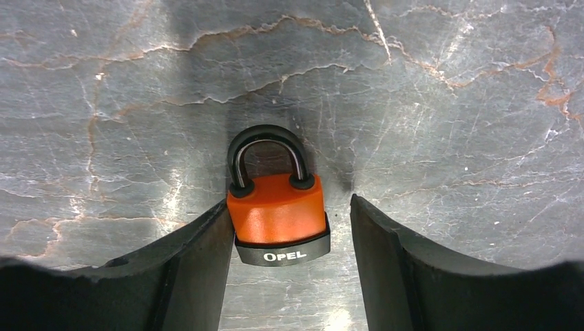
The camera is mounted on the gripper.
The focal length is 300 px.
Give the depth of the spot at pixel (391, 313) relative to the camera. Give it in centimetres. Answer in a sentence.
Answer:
From where the picture was taken, the spot at pixel (391, 313) is about 8.5 cm away.
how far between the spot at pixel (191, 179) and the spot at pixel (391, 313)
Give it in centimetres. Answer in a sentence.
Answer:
Taking depth into account, the spot at pixel (191, 179) and the spot at pixel (391, 313) are 9.8 cm apart.
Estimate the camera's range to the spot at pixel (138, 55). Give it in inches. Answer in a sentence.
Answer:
Looking through the camera, the spot at pixel (138, 55) is about 3.8 in away.
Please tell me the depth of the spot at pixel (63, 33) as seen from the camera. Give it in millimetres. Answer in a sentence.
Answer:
The depth of the spot at pixel (63, 33) is 91 mm.
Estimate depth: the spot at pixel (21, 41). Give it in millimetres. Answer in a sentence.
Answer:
The spot at pixel (21, 41) appears at a camera distance of 92 mm.
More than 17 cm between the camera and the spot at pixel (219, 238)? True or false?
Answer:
false
